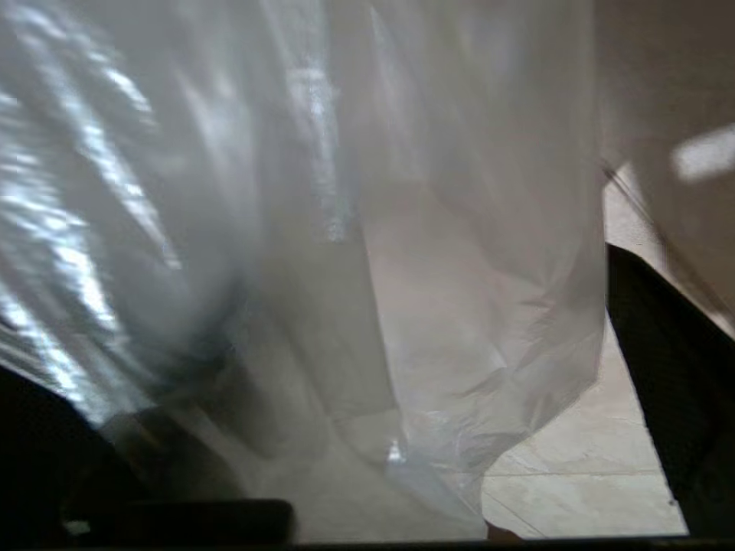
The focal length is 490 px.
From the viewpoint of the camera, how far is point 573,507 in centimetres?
42.4

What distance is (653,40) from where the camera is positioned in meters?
0.142

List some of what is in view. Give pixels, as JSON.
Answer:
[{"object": "bag", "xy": [409, 305]}]

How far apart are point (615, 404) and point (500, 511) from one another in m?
0.274

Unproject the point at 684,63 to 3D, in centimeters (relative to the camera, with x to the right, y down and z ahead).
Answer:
(9.6, -6.5, 14.3)

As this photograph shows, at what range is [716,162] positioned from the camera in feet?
0.522

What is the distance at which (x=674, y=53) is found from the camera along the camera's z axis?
0.466ft

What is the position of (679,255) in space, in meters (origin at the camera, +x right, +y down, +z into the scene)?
(0.127, -0.008, 0.192)

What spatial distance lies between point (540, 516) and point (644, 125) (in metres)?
0.425

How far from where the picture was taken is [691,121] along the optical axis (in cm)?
15.3

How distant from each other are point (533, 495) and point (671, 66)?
0.401 m

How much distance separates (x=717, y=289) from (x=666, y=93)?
9.4cm

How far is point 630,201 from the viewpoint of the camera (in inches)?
7.22

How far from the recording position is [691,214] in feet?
0.580

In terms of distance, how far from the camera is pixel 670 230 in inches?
7.31
